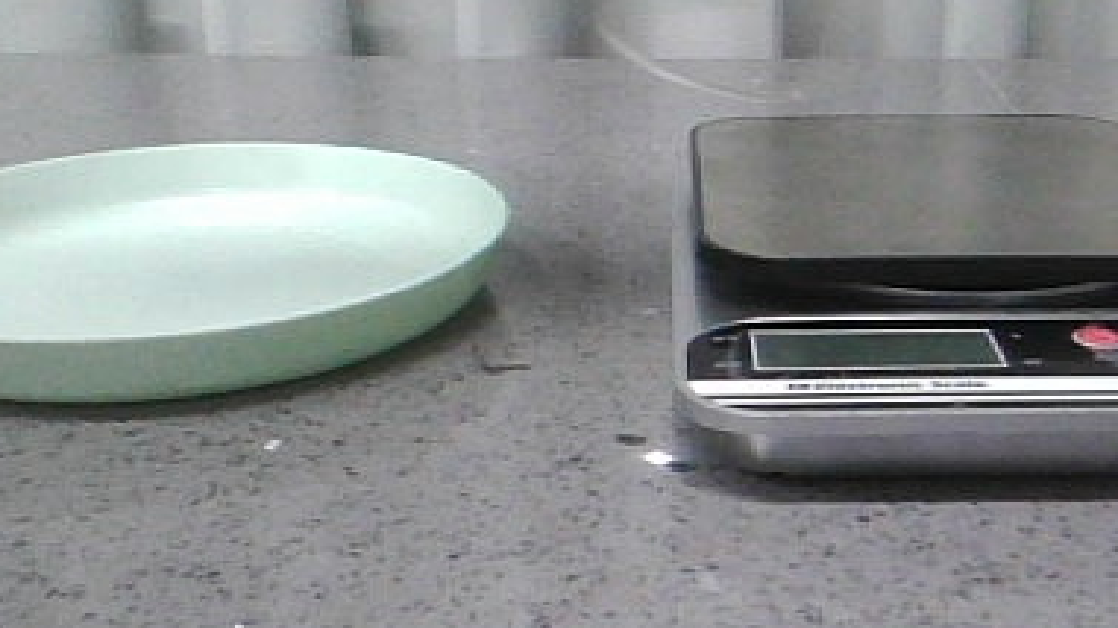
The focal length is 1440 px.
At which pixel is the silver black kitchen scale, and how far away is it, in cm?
(934, 271), 33.1 cm
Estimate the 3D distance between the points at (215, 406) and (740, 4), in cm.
48.7
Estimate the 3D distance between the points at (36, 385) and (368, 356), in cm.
7.5
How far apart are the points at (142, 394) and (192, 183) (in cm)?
17.6
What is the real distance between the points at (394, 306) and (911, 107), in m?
0.54
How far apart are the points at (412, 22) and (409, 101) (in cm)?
4.5
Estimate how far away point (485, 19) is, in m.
0.76
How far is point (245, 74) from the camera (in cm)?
76.9
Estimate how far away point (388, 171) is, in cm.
47.8
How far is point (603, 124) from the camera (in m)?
0.86
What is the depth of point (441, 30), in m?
0.82
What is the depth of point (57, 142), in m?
0.79
